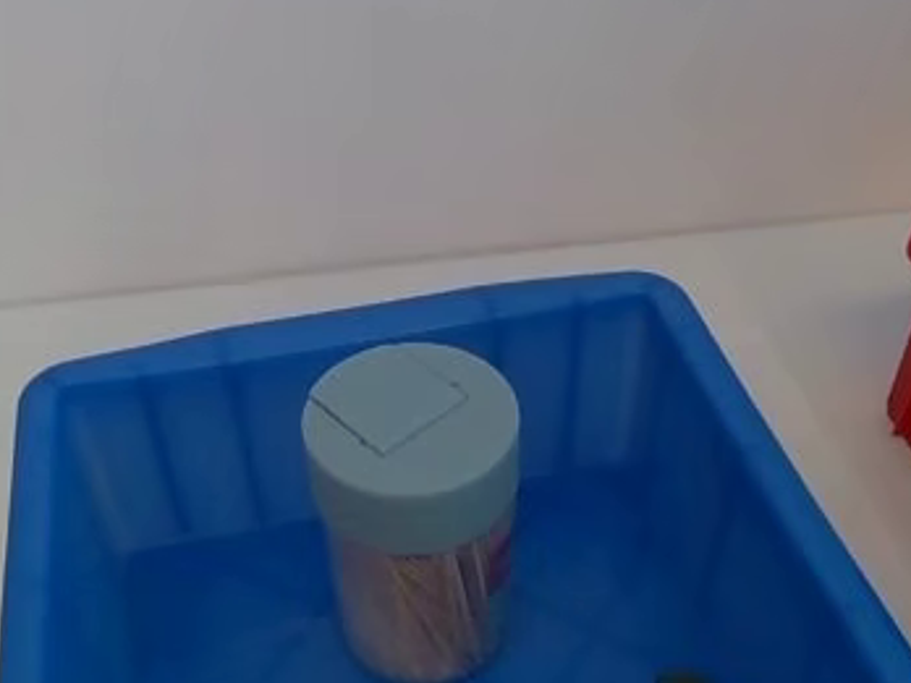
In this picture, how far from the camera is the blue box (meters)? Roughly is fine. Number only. 0.28
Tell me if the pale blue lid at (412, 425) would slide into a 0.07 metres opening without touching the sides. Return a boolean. True
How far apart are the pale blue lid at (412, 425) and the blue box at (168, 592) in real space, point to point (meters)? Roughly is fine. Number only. 0.11
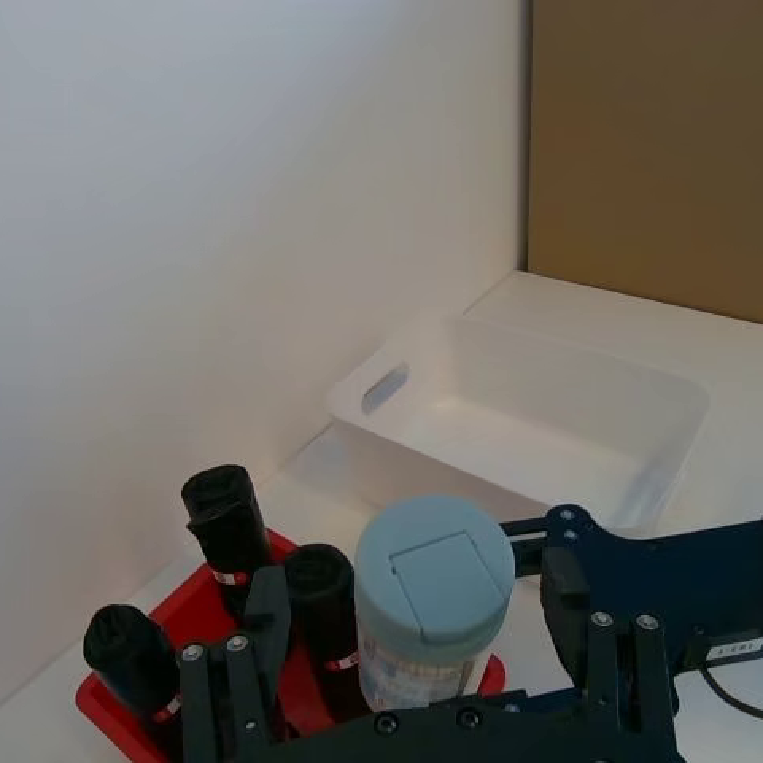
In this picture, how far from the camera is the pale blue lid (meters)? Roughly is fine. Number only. 0.19
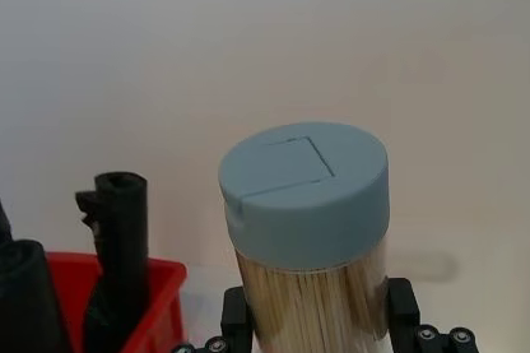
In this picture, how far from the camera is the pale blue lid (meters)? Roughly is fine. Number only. 0.12
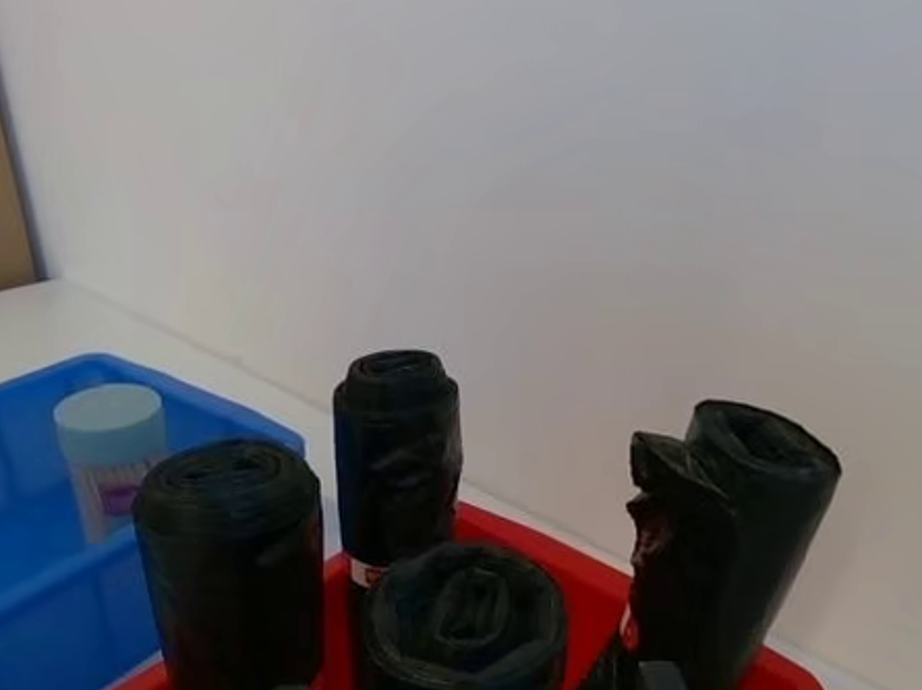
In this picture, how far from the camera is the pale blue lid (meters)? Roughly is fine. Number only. 0.38
